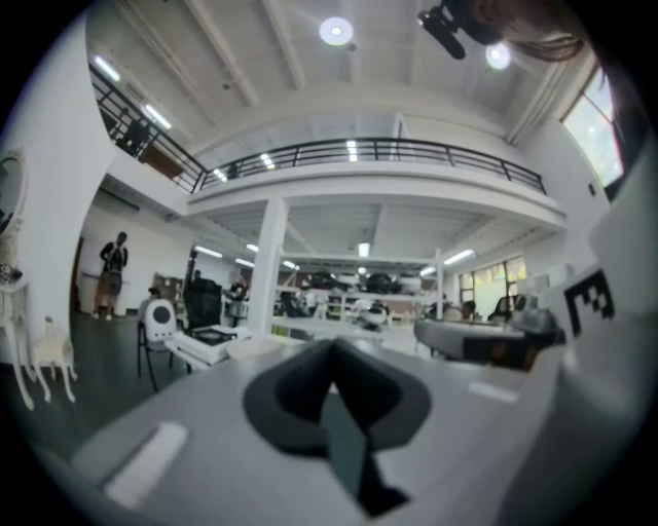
| closest between point (427, 178) and point (295, 139) | point (427, 178) |
| closer: point (317, 245) or point (202, 304) | point (202, 304) |
| point (430, 193) distance from lens (centimeters) | 160 |
| farther from lens, point (442, 189) or point (217, 266) | point (217, 266) |
